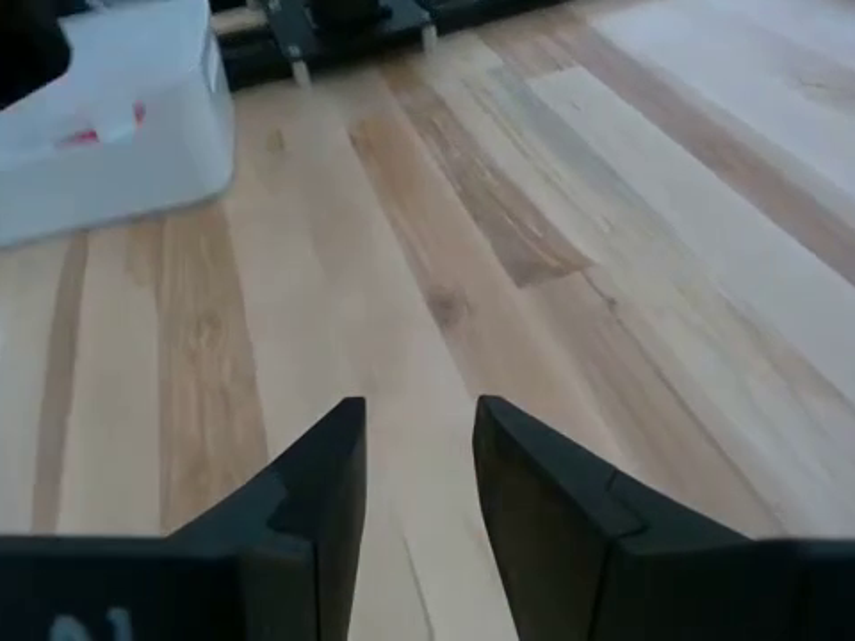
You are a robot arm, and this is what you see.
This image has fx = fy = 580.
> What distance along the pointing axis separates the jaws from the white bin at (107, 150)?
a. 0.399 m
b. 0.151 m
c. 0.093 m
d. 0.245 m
d
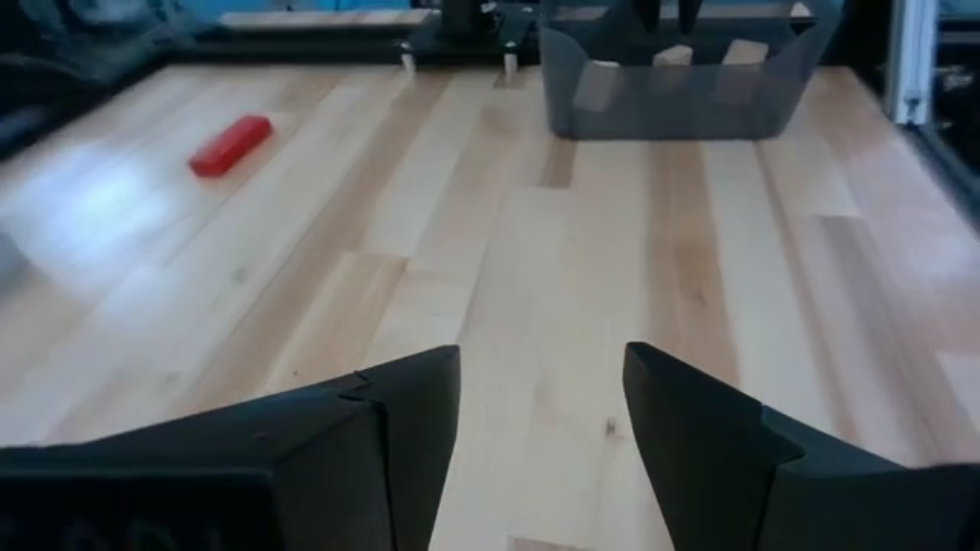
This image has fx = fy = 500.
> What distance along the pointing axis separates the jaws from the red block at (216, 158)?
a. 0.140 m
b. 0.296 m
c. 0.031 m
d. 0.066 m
b
